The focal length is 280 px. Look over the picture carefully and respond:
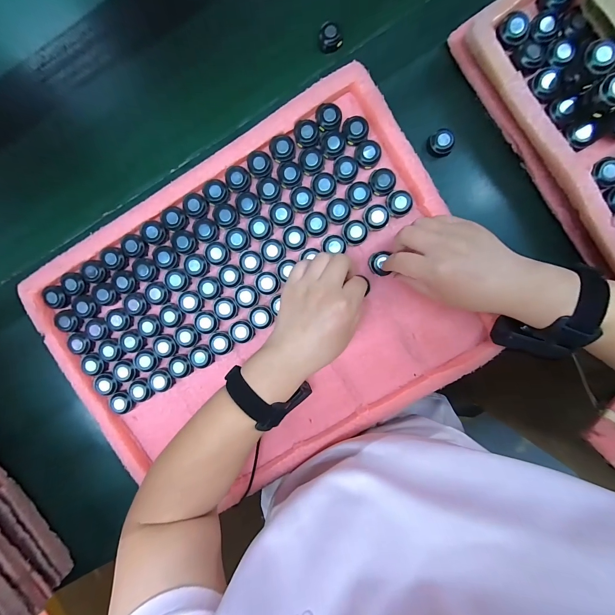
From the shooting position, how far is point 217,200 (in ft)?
1.081

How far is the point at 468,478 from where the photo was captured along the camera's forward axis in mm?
215

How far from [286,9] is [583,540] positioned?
58.4 centimetres

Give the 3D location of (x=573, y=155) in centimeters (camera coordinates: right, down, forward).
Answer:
(27.8, -15.8, 28.7)

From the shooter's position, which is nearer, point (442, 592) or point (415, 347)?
point (442, 592)

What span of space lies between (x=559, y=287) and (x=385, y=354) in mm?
179

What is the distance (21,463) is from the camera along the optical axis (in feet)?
1.318

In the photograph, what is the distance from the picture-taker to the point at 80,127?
388 millimetres

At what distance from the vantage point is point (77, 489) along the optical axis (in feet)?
1.421

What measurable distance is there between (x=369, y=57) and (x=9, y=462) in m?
0.733

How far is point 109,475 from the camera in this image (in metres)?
0.463

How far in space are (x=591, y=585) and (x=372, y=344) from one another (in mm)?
235

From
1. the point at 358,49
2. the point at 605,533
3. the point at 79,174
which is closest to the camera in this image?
the point at 605,533

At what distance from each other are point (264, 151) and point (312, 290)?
0.623ft

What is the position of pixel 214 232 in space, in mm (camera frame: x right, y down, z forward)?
(-113, -91, 334)

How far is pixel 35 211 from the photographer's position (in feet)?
1.237

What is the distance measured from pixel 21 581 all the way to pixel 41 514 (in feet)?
0.259

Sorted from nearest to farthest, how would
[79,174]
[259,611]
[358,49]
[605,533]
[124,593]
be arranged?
[605,533]
[259,611]
[124,593]
[358,49]
[79,174]

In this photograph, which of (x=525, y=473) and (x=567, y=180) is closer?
(x=525, y=473)

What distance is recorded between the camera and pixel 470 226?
0.267 m

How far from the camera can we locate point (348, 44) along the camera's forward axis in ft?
1.126

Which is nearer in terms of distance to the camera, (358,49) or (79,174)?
(358,49)

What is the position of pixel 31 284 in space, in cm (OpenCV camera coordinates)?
(-34.3, -2.8, 34.2)
